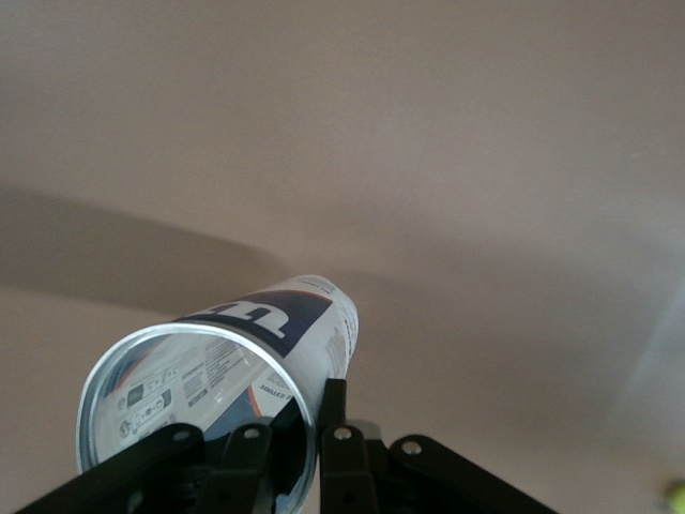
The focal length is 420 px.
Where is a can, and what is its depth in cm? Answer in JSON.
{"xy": [219, 368], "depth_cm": 21.2}
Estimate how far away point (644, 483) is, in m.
0.66
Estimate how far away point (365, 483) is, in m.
0.09
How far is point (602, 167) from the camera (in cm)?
44.7
